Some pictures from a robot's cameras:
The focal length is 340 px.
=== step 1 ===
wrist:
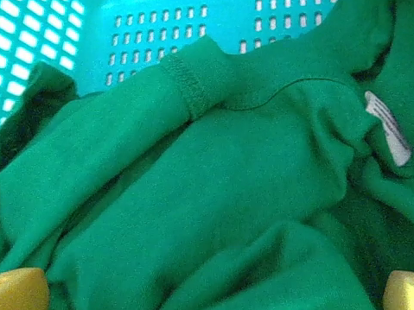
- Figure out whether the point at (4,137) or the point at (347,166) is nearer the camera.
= point at (347,166)
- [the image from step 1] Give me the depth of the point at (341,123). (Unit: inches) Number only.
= 5.2
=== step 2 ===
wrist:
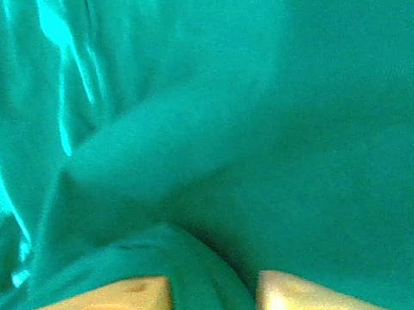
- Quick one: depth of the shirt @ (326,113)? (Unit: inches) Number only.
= 4.2
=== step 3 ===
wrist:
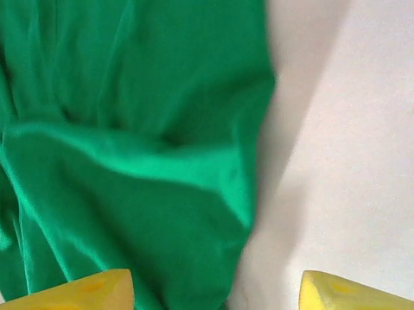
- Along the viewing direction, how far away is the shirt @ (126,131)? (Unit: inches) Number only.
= 10.2
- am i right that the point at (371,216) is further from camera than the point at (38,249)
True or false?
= false
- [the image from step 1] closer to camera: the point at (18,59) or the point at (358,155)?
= point at (358,155)
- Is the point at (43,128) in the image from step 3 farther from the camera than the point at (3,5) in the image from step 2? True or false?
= true
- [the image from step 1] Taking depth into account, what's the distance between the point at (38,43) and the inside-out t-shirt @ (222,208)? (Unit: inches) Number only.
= 6.5
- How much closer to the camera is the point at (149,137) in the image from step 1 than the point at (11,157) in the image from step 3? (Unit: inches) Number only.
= 5.9
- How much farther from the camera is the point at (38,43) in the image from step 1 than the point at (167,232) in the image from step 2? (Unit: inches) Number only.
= 2.9
